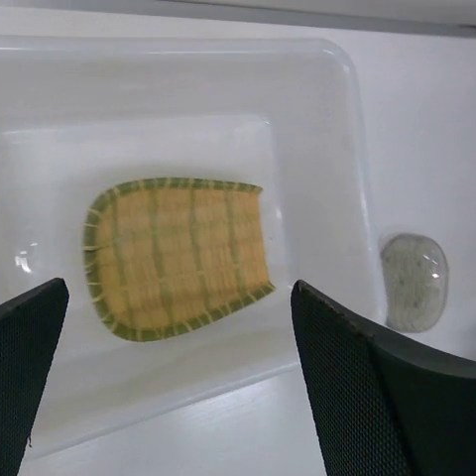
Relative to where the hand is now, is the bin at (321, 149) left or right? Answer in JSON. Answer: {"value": "right"}
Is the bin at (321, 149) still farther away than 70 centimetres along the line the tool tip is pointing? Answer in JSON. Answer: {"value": false}
